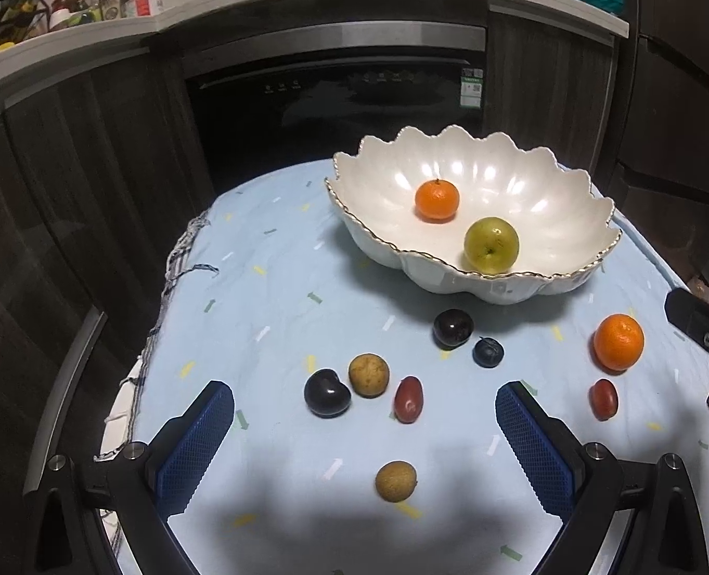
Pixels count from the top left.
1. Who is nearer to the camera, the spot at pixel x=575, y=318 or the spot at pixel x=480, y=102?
The spot at pixel x=575, y=318 is nearer the lens.
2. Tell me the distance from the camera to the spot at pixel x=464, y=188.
Its depth is about 14.1 inches.
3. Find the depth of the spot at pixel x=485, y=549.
Roughly 4.6 inches.
